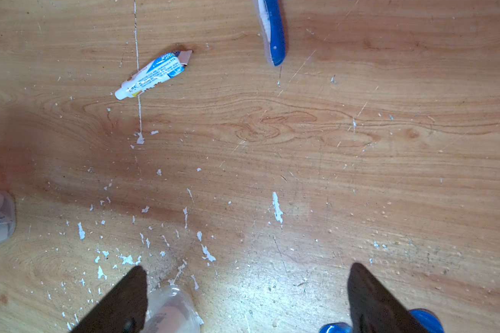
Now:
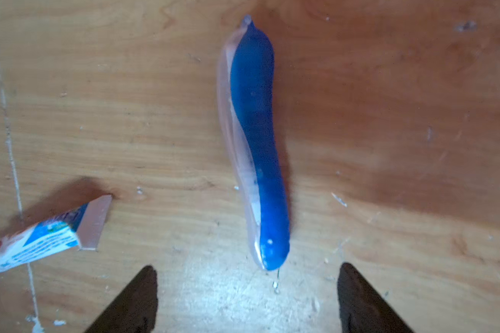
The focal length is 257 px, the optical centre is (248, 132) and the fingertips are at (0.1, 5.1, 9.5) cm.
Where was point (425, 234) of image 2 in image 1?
[351, 41]
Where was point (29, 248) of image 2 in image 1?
[149, 75]
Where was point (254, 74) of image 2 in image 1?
out of view
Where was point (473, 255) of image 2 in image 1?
[374, 47]
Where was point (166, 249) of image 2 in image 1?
[220, 75]
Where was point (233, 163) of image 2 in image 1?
[257, 13]
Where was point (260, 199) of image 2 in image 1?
[270, 27]
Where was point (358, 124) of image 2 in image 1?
out of view
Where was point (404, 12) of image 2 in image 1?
out of view
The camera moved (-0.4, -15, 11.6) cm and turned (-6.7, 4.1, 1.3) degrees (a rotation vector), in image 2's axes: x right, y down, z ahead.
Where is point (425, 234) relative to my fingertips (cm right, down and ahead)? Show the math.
In image 1: (351, 41)
Lens distortion: small, but non-square pixels can throw off triangulation
Depth by eye ~ 11.5 cm
Right of the camera ~ 7.9 cm
Down from the camera ~ 4.3 cm
Offset = (right, down, depth) - fingertips = (7.9, 4.3, 11.5) - (0.1, 5.1, 9.5) = (7.8, -0.8, 2.0) cm
Would closing now pinch that exact spot? no
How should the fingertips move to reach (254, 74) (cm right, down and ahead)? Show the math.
In image 1: out of view, so can't triangulate
Depth by eye ~ 11.1 cm
Right of the camera ~ 0.2 cm
Down from the camera ~ -2.3 cm
Offset = (right, down, depth) - fingertips = (0.2, -2.3, 11.1) - (0.1, 5.1, 9.5) = (0.1, -7.4, 1.6) cm
Would closing now pinch that exact spot? no
